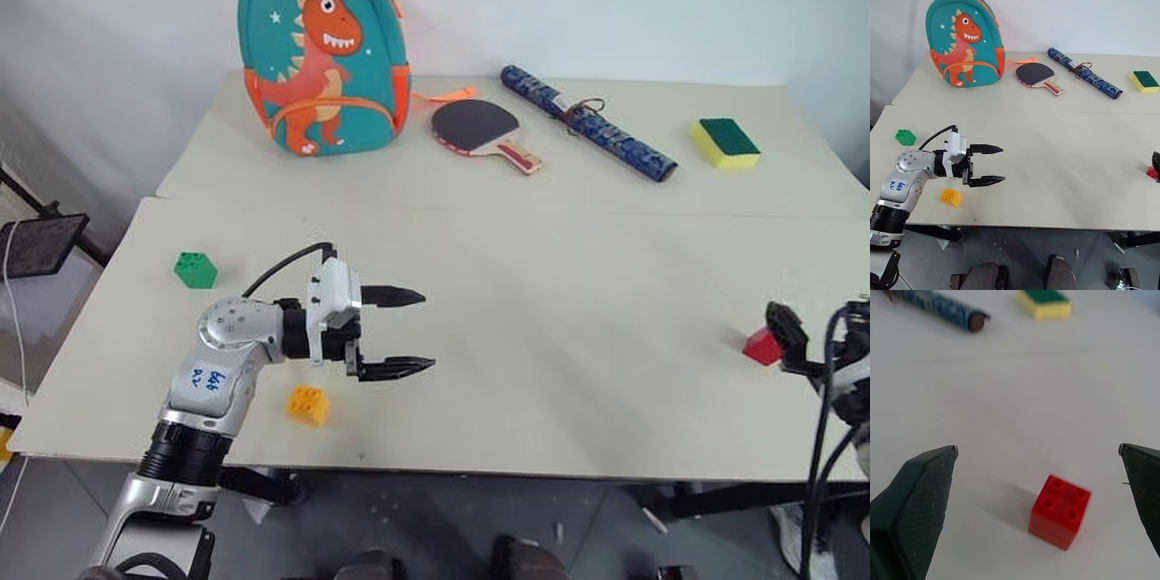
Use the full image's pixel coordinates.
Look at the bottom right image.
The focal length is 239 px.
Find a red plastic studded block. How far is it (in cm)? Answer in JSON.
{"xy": [1060, 511], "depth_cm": 15.0}
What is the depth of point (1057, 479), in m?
0.160
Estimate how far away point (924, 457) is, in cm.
8.2
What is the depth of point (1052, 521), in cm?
14.6
